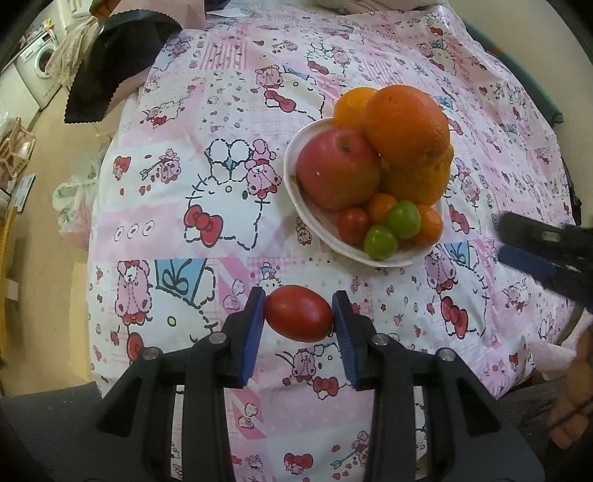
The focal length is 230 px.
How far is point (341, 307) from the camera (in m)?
0.10
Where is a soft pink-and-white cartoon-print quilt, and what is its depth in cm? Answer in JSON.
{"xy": [196, 221], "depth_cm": 20.2}
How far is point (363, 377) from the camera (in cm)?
6.2
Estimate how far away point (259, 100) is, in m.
0.28
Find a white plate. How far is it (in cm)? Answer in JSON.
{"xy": [322, 220], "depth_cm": 22.1}
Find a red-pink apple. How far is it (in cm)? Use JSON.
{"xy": [338, 166], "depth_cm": 18.5}
